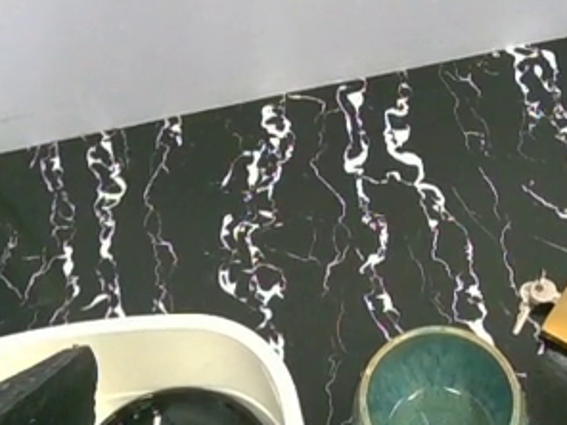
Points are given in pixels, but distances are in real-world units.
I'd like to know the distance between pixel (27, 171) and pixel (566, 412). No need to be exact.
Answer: 66 centimetres
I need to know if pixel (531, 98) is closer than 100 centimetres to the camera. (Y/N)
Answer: Y
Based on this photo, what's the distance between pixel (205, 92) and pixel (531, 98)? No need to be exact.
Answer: 29 centimetres
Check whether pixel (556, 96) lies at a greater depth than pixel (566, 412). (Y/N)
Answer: Y
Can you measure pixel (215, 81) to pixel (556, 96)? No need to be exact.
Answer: 30 centimetres
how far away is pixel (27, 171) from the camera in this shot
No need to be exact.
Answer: 71 centimetres
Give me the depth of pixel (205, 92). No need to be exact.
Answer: 70 centimetres
